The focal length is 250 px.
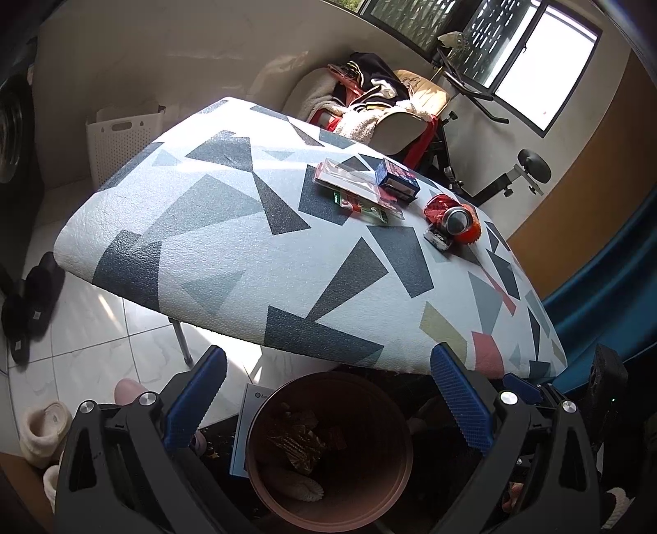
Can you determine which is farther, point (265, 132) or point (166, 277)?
point (265, 132)

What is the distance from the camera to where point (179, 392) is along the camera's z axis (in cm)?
7.1

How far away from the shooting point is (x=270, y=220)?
0.293 metres

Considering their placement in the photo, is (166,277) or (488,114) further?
(488,114)

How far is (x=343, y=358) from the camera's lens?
23.0cm

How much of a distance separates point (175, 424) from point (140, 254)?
201 mm

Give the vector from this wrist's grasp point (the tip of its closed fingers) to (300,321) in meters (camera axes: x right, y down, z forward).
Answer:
(-0.024, 0.009, 0.097)

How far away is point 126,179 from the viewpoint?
0.784 feet

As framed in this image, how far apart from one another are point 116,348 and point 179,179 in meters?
0.558

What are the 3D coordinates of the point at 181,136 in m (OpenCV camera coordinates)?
(-0.252, -0.237, 0.337)

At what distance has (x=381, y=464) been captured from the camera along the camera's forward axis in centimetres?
34.4

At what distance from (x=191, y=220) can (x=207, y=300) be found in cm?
10.2

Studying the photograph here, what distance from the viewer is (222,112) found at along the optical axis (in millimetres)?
443

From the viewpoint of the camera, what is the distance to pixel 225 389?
1.915 feet

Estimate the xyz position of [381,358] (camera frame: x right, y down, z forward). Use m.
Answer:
(0.055, 0.086, 0.241)

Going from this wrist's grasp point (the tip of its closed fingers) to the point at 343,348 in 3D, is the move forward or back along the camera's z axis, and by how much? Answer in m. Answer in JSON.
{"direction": "forward", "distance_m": 0.101}

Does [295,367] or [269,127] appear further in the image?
[295,367]

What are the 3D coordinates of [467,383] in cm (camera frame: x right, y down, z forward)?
(5.3, 4.1, 7.8)

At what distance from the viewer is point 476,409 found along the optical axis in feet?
0.219

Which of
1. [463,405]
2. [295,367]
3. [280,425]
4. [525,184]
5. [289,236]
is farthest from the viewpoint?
[525,184]

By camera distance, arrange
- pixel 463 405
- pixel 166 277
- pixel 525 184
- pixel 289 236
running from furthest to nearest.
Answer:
pixel 525 184
pixel 289 236
pixel 166 277
pixel 463 405

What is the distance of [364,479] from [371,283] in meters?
0.360

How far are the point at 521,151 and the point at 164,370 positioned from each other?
5.542ft

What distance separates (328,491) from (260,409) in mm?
258

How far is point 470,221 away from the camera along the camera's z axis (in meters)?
0.410

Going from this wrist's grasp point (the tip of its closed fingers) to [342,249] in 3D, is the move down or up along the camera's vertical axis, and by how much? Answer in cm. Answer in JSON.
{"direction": "up", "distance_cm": 6.4}

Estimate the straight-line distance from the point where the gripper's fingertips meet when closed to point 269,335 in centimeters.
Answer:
9.9
